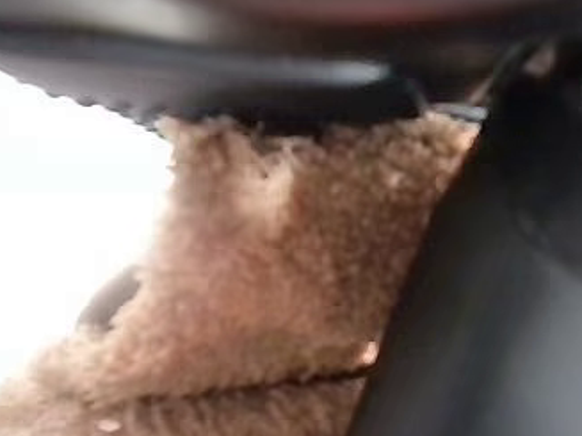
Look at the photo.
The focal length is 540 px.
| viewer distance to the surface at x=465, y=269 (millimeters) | 59 |
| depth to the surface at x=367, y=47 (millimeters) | 60 |
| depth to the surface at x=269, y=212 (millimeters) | 73 |
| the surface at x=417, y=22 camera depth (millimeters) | 56 |
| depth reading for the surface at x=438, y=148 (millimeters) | 71 |
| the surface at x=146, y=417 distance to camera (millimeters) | 75 |
